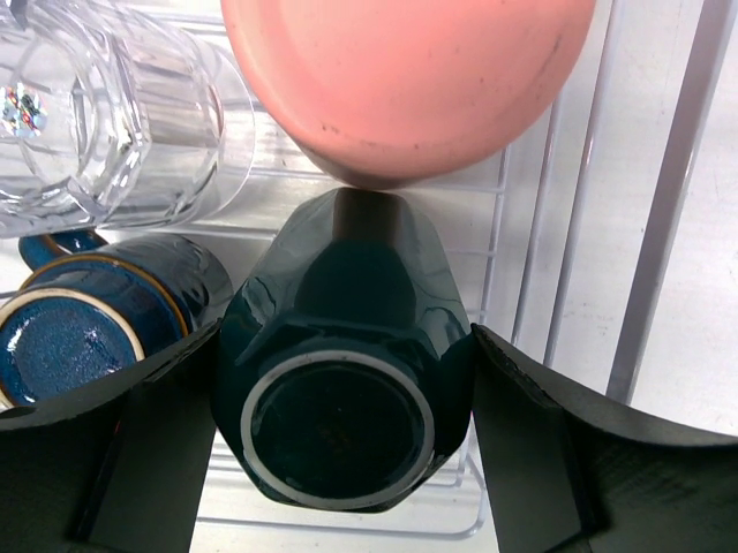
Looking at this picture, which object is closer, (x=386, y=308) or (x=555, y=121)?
(x=386, y=308)

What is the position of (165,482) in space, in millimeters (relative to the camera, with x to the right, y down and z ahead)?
(-44, 44, 97)

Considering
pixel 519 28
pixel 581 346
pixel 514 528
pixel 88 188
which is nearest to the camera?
pixel 519 28

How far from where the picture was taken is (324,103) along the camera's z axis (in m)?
0.07

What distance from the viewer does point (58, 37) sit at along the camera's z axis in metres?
0.11

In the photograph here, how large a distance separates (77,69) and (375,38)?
87 millimetres

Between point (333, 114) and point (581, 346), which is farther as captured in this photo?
point (581, 346)

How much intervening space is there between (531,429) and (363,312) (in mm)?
42

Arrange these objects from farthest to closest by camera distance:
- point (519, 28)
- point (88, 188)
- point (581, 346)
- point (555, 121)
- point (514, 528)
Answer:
1. point (581, 346)
2. point (555, 121)
3. point (88, 188)
4. point (514, 528)
5. point (519, 28)

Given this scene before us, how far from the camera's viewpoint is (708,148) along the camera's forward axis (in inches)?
8.50

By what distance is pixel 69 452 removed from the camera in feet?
0.22

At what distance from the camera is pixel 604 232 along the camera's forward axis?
0.750 ft

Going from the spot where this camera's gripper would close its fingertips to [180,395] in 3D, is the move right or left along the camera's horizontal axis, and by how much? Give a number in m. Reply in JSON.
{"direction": "left", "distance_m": 0.037}

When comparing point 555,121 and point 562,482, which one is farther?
point 555,121

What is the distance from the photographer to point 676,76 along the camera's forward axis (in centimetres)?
20.8

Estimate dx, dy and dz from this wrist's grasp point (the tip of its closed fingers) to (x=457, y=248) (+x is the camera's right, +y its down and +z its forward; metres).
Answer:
(0.052, -0.034, 0.083)

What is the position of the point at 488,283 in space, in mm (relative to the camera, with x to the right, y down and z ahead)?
(64, 2, 238)

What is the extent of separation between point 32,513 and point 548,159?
0.23m

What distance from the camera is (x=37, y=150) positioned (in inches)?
4.63

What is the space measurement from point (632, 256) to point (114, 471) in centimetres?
24.2

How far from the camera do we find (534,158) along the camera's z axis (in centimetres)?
22.0

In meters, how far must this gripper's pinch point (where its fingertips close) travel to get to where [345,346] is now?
0.06

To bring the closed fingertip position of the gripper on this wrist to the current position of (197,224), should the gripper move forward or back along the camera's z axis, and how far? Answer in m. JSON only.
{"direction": "forward", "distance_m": 0.083}

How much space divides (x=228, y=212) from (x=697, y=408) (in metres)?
0.28

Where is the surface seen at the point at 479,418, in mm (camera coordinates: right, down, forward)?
(31, 39, 127)

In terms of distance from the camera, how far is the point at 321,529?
0.935 ft
